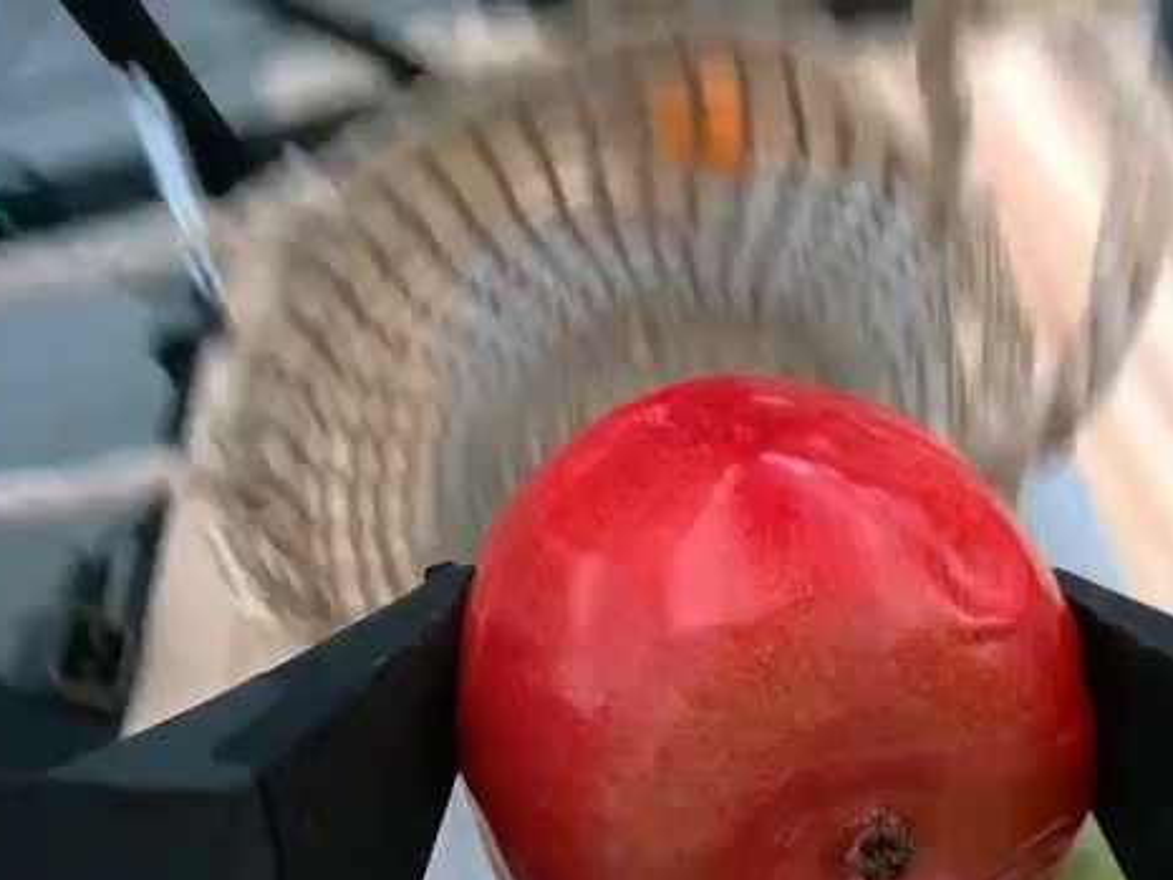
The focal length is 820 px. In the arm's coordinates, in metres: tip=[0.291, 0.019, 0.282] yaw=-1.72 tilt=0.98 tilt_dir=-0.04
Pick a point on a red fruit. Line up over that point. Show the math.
Red fruit: pixel (770, 659)
Spot straight below the gripper: (766, 597)
Error right in the picture ≈ 0.002 m
Error up in the picture ≈ -0.020 m
Picture right, in the arm's axes = (cos(yaw), sin(yaw)) = (cos(-1.72), sin(-1.72)) = (-0.149, -0.989)
Picture up, in the arm's axes = (-sin(yaw), cos(yaw)) = (0.989, -0.149)
Move = error right × picture right + error up × picture up = 0.002 × (-0.149, -0.989) + (-0.020) × (0.989, -0.149) = (-0.020, 0.001) m
Target = tip + move = (0.291, 0.019) + (-0.020, 0.001) = (0.271, 0.020) m
Length of the move = √((-0.020)² + 0.001²) = 0.02002 m
Already lined up (within 0.02 m)? 0.02002 ≥ 0.02, so no
